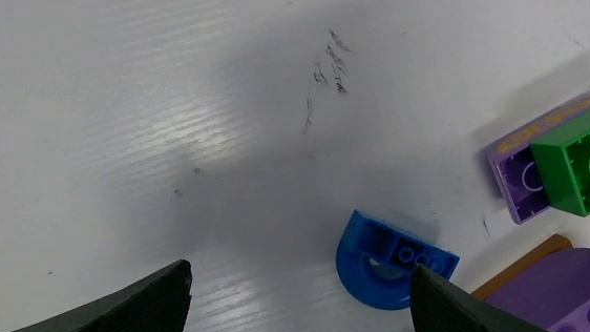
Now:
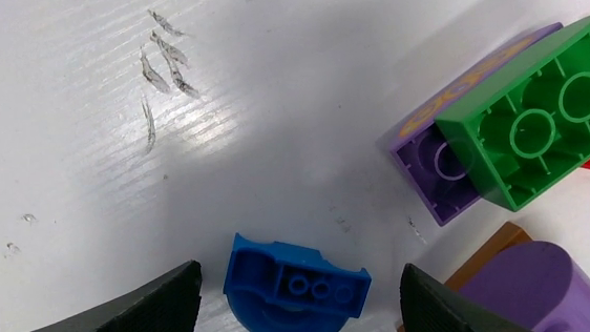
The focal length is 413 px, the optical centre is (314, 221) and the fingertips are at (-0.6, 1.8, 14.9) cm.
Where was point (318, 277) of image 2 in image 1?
[421, 251]
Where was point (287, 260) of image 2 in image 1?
[402, 233]
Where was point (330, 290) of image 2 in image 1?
[428, 262]
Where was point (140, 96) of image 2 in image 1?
[307, 92]
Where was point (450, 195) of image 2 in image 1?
[523, 204]
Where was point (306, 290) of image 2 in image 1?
[411, 260]
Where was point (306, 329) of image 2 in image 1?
[396, 294]
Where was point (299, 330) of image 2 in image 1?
[391, 294]
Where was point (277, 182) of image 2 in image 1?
[392, 174]
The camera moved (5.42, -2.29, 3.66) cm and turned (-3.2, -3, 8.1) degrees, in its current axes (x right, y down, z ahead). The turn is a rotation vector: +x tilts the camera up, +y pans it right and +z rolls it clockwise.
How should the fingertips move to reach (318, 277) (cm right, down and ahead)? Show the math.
Same point in image 1: (421, 251)
Lens distortion: small
With the camera's turn undone = (421, 251) rotated by (3.2, 3, -8.1) degrees = (446, 211)
Disparity in x = 446 - 318 = 128 px
Pixels from centre = 446 - 314 = 132 px
Depth = (focal length * move right - pixels from centre * move ahead) / disparity = (413 * 5.42 - 132 * 3.66) / 128 = (2238.46 - 483.12) / 128 = 1755.34 / 128 = 13.7 cm
Right of the camera = (x - centre x) * depth / focal length = (318 - 314) * 13.7 / 413 = 0.1 cm
Down from the camera = (y - centre y) * depth / focal length = (277 - 221) * 13.7 / 413 = 1.9 cm
Offset = (right, down, depth) - fingertips = (0.1, 1.9, 13.7) - (-0.6, 1.8, 14.9) = (0.7, 0.1, -1.2) cm
Would closing now pinch that exact spot? yes
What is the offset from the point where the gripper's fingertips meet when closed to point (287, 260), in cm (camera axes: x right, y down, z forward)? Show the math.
Same point in image 1: (402, 233)
Lens distortion: small
With the camera's turn undone = (402, 233) rotated by (3.2, 3, -8.1) degrees = (424, 196)
Disparity in x = 424 - 287 = 137 px
Pixels from centre = 424 - 314 = 110 px
Depth = (focal length * move right - pixels from centre * move ahead) / disparity = (413 * 5.42 - 110 * 3.66) / 137 = (2238.46 - 402.6) / 137 = 1835.86 / 137 = 13.4 cm
Right of the camera = (x - centre x) * depth / focal length = (287 - 314) * 13.4 / 413 = -0.9 cm
Down from the camera = (y - centre y) * depth / focal length = (260 - 221) * 13.4 / 413 = 1.3 cm
Offset = (right, down, depth) - fingertips = (-0.9, 1.3, 13.4) - (-0.6, 1.8, 14.9) = (-0.3, -0.5, -1.5) cm
Would closing now pinch that exact spot? maybe
